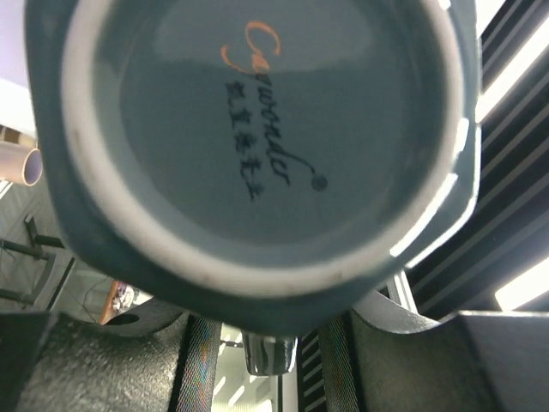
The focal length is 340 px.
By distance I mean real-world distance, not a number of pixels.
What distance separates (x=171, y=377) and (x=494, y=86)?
2.624m

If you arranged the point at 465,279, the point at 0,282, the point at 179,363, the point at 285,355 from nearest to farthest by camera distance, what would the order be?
the point at 179,363 < the point at 285,355 < the point at 465,279 < the point at 0,282

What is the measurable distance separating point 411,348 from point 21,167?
35.32 inches

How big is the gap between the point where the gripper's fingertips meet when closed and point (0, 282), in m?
3.346

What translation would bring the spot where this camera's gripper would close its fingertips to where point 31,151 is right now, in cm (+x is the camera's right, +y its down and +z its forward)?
(-54.3, -14.5, 59.6)

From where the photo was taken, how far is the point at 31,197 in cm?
287.9

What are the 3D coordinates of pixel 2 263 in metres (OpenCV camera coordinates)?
(-2.135, 0.437, 2.601)

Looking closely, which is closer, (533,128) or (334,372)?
(334,372)

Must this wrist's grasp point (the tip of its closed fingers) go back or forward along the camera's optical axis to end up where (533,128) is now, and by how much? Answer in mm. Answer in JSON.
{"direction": "forward", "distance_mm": 1677}

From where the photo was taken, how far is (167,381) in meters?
0.062

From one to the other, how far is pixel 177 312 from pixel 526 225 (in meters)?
2.147

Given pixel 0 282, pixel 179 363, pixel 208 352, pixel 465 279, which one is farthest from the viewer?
pixel 0 282

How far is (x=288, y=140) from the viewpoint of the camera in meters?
0.068

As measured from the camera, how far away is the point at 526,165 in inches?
71.53

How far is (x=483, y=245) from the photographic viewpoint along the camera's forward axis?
1.960m

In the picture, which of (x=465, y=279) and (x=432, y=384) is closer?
(x=432, y=384)

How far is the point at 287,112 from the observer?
0.068 m

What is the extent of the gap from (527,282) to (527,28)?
4.958ft

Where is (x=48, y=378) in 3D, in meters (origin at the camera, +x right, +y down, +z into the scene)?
(-0.022, 0.017, 0.032)

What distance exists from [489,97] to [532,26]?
0.426m

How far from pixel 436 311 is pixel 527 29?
1808mm

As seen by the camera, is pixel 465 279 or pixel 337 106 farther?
pixel 465 279

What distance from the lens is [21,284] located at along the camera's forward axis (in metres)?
2.923

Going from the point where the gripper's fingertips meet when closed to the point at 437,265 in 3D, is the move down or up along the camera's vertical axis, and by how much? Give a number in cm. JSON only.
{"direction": "down", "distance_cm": 36.9}

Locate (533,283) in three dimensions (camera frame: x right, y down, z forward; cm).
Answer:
(127.3, 37.4, 164.4)

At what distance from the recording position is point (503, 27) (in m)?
2.161

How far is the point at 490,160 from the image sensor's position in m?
2.038
